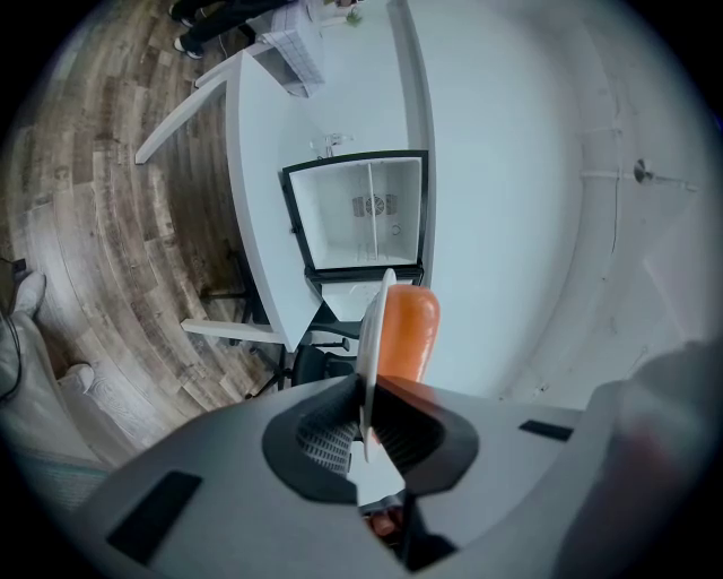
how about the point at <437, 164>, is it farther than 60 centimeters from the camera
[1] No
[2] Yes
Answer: [2] Yes
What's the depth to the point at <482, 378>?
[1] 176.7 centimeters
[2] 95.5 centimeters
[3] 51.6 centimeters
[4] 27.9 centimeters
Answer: [1] 176.7 centimeters
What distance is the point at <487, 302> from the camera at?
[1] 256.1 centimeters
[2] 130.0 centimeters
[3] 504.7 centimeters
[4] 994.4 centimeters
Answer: [2] 130.0 centimeters
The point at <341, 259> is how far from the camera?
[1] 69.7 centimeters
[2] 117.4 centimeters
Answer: [1] 69.7 centimeters
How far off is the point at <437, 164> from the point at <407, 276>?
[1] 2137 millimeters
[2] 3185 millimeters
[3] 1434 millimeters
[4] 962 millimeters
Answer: [4] 962 millimeters
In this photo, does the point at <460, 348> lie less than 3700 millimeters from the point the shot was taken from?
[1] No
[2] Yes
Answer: [2] Yes
